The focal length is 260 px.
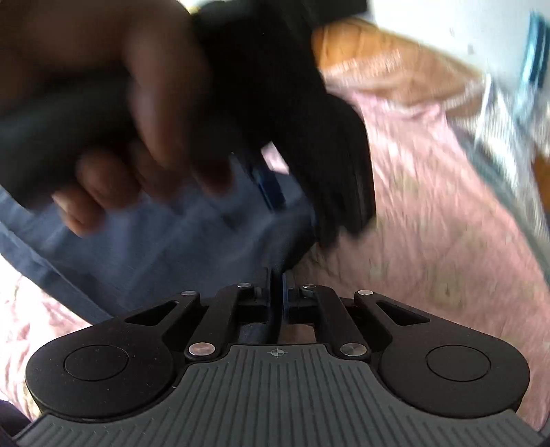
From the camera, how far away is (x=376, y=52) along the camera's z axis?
538 millimetres

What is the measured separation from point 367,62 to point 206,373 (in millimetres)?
733

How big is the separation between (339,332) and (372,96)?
27.67 inches

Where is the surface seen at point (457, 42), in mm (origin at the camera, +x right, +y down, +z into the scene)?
(498, -523, 460)

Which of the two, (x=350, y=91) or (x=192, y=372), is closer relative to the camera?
(x=192, y=372)

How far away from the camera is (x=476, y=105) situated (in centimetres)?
54.2

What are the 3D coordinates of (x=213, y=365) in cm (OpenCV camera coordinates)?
(-1.6, 3.2, 5.1)

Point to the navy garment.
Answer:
[165,247]

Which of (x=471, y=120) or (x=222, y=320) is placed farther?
(x=471, y=120)

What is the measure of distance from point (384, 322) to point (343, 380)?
0.090 feet

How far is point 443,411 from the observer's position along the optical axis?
0.036 m

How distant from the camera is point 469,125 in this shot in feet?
1.917

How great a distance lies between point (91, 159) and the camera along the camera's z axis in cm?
7.8

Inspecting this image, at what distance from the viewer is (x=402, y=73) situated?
55.6 centimetres

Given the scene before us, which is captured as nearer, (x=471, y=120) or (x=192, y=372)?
(x=192, y=372)

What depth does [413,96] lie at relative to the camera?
57.6 centimetres

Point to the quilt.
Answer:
(446, 241)

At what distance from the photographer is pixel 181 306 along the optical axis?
0.076 m

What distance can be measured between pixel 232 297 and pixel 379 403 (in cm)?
6.0
